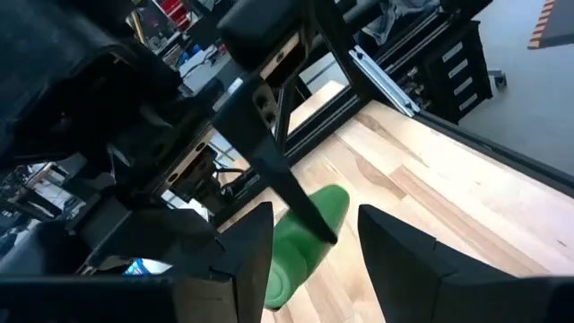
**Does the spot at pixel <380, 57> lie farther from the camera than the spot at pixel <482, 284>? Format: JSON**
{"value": true}

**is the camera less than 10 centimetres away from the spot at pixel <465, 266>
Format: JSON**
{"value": true}

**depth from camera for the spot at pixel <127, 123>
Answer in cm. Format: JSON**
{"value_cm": 12.8}

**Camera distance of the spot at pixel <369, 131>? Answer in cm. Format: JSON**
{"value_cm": 49.4}

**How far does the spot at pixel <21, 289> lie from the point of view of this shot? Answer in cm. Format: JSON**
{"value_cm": 3.6}

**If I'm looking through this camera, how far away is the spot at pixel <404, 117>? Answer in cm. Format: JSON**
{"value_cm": 46.7}

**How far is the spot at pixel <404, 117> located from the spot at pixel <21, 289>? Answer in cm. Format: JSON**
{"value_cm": 49.2}

